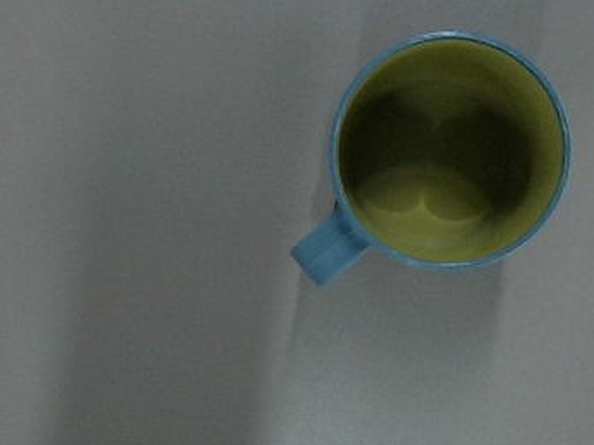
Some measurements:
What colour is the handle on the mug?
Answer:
The handle is blue.
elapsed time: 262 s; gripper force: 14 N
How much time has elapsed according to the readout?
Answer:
The elapsed time is 262 s.
Report the depth value at the cup seen at (454, 151).
Answer:
Approx. 14.3 inches.
Say the depth of the point at (305, 329).
Answer:
Approx. 14.6 inches.
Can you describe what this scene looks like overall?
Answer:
A single mug sits toward the upper right of a plain grey surface, seen from above. The lighting is dim, and soft shadows fall across the surface. Nothing else is resting on it.
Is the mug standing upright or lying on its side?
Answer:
It is standing upright, with its open top facing the camera.
